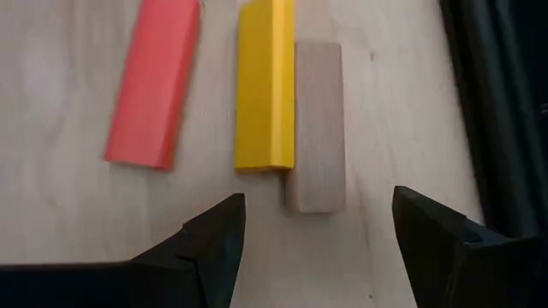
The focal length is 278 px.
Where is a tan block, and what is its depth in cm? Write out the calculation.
Location: (316, 124)
Endpoints: (315, 41), (315, 212)
Apparent size = 212 - 41 = 171 px
Physical size: about 6.9 cm
Distance = focal length * physical size / apparent size = 278 * 6.9 / 171 = 11.2 cm
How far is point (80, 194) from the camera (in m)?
0.107
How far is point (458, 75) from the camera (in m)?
0.138
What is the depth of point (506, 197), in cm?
12.3
